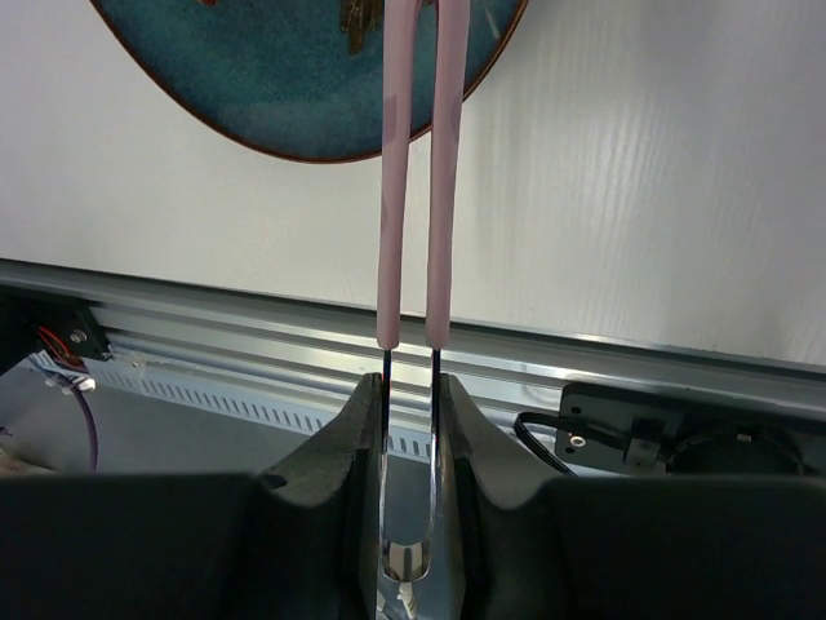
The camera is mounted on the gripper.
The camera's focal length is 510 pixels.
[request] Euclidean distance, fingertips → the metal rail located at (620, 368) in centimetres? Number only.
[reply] 18.8
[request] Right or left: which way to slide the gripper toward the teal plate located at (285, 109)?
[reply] left
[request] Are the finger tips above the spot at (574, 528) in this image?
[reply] yes
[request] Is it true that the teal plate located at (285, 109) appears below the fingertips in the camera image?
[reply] no
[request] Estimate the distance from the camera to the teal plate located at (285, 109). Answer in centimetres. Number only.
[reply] 24.2
